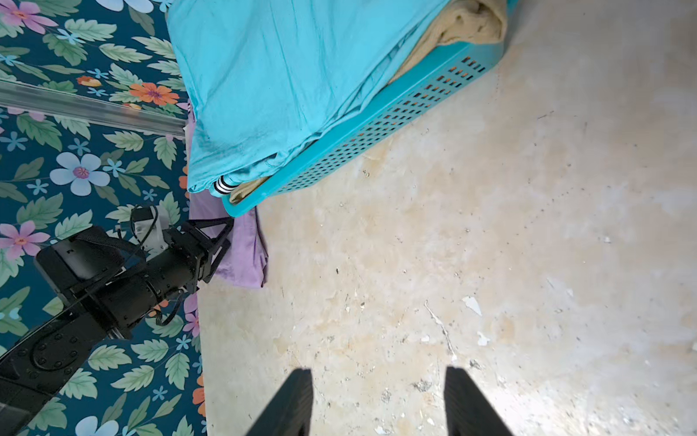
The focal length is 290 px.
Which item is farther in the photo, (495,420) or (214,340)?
(214,340)

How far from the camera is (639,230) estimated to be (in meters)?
0.184

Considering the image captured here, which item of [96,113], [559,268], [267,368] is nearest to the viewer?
[559,268]

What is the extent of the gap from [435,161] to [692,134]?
168 millimetres

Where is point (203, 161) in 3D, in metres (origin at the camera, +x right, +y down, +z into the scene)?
(-0.154, -0.056, 0.320)

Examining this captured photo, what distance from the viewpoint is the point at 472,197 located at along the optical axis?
25.8 centimetres

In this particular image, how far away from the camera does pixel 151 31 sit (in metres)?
0.506

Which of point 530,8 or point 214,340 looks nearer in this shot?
point 530,8

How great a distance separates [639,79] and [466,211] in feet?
0.456

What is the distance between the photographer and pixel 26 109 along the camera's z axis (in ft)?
1.980

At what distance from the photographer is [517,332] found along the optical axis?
23.2cm

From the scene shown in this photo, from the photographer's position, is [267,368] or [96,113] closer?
[267,368]

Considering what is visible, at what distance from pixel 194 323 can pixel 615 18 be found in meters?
0.882

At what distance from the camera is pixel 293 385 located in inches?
3.30

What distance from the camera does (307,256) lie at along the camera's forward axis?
16.19 inches

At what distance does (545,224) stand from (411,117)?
0.146 metres

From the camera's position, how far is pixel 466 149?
0.261 meters

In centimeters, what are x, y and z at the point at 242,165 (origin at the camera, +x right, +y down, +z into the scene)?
(-10.2, -4.8, 29.1)

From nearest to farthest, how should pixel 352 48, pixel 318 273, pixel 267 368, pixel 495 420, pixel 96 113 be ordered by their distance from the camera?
pixel 495 420 < pixel 352 48 < pixel 318 273 < pixel 267 368 < pixel 96 113

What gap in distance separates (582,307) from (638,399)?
6.0 centimetres

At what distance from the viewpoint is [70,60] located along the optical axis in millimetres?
550

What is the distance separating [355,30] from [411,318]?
24.3 cm

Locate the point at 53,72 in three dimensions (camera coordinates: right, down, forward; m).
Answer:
(-0.547, -0.252, 0.574)
